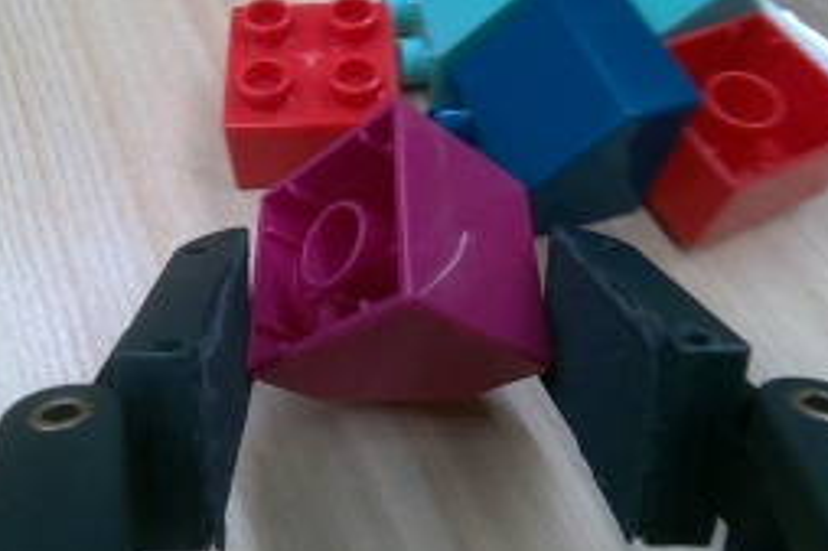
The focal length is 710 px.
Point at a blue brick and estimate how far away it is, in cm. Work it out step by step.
Location: (575, 92)
Edge pixels: (507, 14), (643, 193)
Span in pixels = sqrt((643 - 507)**2 + (193 - 14)**2) = 225 px
True span ~ 4.0 cm
Depth = focal length * true span / span in pixels = 710 * 4.0 / 225 = 12.6 cm
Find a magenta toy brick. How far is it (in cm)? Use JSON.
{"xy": [343, 343], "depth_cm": 8.0}
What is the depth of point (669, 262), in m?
0.129
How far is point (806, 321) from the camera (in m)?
0.123
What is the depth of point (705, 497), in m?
0.071
